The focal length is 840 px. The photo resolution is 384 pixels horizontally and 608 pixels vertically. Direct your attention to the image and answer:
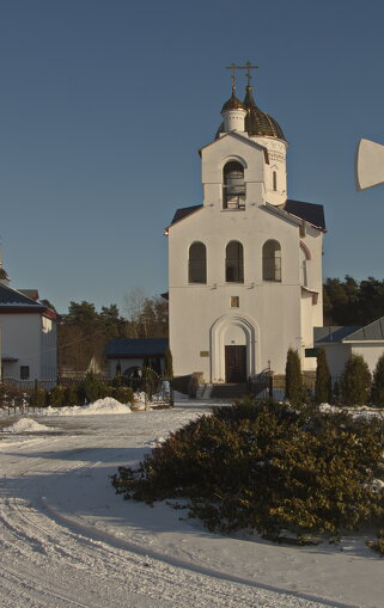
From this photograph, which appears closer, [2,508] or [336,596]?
[336,596]

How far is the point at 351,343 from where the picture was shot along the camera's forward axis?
121 ft

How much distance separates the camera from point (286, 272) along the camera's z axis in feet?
136

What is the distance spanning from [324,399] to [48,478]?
2256 centimetres

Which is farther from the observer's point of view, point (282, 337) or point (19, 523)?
point (282, 337)

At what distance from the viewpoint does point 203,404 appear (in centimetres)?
3640

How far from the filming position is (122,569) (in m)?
7.22

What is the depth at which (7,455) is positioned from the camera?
16730 millimetres

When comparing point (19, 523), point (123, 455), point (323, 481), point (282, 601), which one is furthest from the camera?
point (123, 455)

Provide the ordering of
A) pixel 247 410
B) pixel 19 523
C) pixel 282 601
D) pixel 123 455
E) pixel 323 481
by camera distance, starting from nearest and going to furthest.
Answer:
1. pixel 282 601
2. pixel 323 481
3. pixel 19 523
4. pixel 247 410
5. pixel 123 455

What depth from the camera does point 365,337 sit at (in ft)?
120

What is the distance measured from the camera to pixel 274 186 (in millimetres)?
49798

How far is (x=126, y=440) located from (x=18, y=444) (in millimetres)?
2465

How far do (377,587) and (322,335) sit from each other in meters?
38.2

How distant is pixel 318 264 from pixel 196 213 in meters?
10.2

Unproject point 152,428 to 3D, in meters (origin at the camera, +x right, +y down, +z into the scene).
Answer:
(-1.10, 3.50, 23.73)

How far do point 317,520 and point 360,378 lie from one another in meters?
26.3

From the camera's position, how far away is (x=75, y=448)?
18030mm

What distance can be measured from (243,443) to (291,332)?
32.1 meters

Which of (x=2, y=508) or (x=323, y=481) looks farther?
(x=2, y=508)

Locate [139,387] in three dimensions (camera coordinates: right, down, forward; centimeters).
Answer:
(-257, 410, 4141)

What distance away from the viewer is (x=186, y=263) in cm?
4198

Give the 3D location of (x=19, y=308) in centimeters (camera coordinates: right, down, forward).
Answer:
(-1020, 29, 5063)
